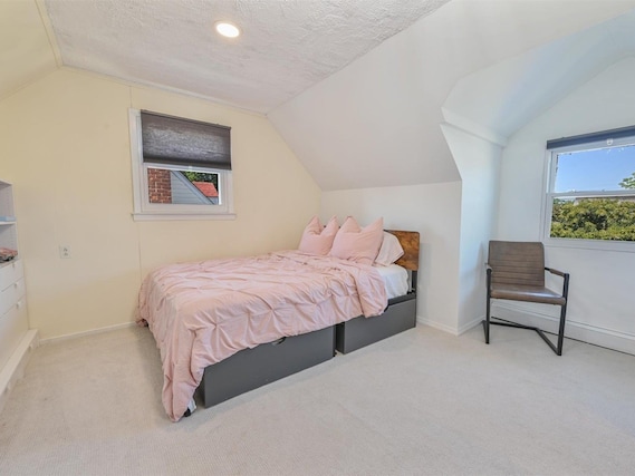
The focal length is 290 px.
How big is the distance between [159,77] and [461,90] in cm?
260

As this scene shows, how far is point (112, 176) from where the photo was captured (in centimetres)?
272

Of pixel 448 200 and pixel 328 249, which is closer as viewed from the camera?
pixel 448 200

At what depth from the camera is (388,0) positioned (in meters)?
1.64

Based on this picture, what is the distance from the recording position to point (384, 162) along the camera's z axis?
10.1 ft

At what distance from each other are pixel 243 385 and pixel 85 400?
96 centimetres

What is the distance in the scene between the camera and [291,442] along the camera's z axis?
4.88 feet

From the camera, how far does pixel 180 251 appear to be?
10.2 feet

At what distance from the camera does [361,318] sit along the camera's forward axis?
8.10 ft

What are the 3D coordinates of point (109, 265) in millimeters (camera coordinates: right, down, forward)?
(-1960, 265, 2763)

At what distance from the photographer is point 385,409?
1724 mm

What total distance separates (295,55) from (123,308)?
2.79 metres

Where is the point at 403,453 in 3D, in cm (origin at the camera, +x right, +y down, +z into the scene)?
(43, 106, 142)

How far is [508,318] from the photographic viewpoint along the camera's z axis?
3.12 meters

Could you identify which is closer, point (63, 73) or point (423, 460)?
point (423, 460)

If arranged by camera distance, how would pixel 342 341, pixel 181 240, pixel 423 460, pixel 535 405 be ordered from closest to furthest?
pixel 423 460
pixel 535 405
pixel 342 341
pixel 181 240

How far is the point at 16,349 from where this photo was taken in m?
2.12

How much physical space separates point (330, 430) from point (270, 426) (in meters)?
0.33

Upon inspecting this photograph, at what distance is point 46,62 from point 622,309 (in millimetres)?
5107

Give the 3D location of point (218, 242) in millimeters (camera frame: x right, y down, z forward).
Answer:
(-1141, 52, 3352)

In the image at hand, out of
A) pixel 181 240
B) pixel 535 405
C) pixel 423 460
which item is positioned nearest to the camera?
pixel 423 460

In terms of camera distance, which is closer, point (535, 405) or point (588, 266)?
point (535, 405)

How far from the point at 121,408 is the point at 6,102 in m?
2.49
